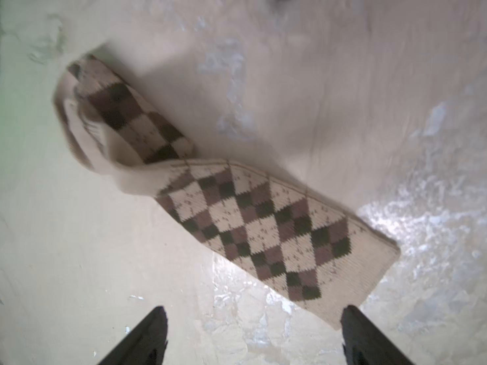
> Please find the distance between the argyle sock at (256, 225) and the gripper's fingertips. Answer in a sentence.
Distance from the claw tips to the argyle sock at (256, 225) is estimated at 7.3 cm.
